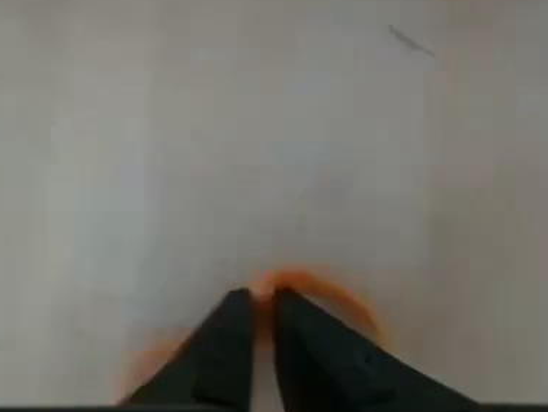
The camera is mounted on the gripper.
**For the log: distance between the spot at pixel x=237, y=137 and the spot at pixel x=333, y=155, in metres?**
0.022 meters.

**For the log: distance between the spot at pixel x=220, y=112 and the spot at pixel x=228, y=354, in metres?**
0.057 meters.

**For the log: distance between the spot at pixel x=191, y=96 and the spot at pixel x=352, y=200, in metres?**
0.043 meters.

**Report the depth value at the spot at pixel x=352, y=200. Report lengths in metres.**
0.106 meters.

